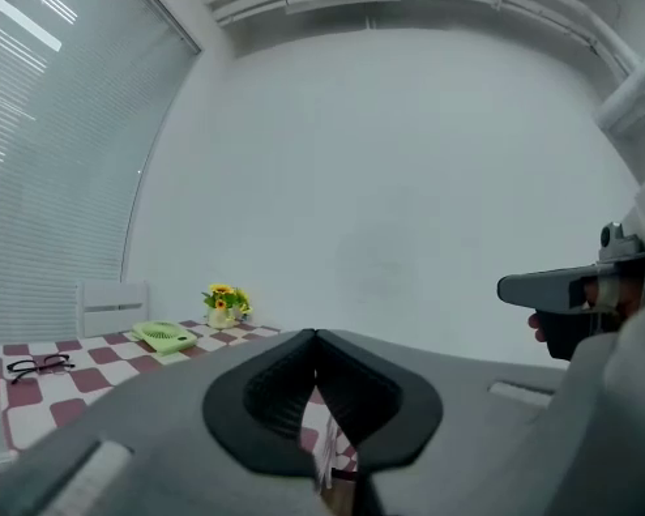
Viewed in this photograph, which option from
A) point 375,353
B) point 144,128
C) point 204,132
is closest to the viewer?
point 375,353

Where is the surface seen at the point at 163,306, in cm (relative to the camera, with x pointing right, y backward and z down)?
(-86.4, -89.8, 28.7)

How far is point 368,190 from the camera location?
76.8 centimetres

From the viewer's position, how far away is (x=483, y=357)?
2.023ft

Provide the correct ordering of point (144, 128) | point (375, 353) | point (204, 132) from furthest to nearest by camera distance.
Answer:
1. point (204, 132)
2. point (144, 128)
3. point (375, 353)

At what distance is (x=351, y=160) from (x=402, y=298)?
0.61 m

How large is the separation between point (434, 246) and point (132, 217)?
4.454ft

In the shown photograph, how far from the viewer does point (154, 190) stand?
2.616 ft

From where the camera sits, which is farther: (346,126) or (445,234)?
(346,126)

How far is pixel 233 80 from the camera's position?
3.357ft

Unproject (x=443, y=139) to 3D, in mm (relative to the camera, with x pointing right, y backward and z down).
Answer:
(559, -723, -528)

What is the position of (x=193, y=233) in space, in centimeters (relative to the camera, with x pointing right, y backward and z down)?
(-67.2, -90.9, -11.9)

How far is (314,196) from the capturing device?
0.81 metres

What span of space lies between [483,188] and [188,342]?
1191mm

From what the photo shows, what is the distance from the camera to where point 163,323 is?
1.607ft

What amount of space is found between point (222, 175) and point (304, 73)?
82.2 centimetres

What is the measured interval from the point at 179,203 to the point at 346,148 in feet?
3.20

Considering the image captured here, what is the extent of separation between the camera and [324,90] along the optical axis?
86.5 centimetres

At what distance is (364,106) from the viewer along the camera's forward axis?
810mm

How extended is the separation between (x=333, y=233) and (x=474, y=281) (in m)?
0.59

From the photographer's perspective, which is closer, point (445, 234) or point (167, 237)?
point (445, 234)

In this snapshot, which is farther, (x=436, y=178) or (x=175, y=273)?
(x=175, y=273)

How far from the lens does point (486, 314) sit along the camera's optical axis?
25.00 inches
